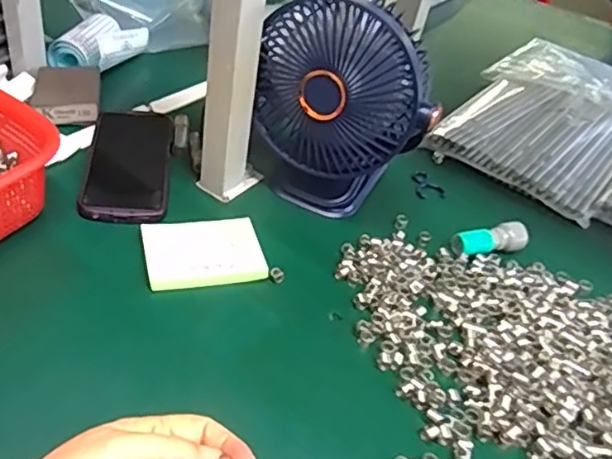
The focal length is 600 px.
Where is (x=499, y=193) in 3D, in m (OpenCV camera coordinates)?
(0.189, -0.035, 0.648)

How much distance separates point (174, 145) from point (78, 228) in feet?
0.501

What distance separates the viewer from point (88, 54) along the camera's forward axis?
2.263 feet

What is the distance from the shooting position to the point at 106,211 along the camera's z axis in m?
0.510

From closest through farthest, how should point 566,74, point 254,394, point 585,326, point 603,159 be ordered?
point 254,394, point 585,326, point 603,159, point 566,74

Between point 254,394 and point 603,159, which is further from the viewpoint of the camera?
point 603,159

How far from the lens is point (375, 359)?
0.447m

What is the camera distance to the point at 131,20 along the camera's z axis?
0.756 meters

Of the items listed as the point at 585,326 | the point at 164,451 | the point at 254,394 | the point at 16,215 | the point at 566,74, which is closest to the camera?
the point at 164,451

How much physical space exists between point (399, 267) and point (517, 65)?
448 mm

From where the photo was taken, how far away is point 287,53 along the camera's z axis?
50.2 cm

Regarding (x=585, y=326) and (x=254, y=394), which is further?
(x=585, y=326)

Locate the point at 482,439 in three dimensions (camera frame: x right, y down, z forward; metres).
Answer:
(0.112, 0.137, 0.412)

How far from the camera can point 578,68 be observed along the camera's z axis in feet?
2.778

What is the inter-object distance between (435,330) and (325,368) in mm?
95

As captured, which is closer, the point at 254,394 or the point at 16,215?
the point at 254,394

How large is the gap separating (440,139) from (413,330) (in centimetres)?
28.7

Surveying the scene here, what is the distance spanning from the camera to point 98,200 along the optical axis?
1.694 ft

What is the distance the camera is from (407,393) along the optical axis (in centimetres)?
42.7

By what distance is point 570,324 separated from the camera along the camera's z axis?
1.673 feet

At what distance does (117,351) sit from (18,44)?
440 mm

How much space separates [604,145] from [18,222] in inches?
24.32

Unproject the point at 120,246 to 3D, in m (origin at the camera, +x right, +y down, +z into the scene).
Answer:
(-0.154, 0.014, 0.483)
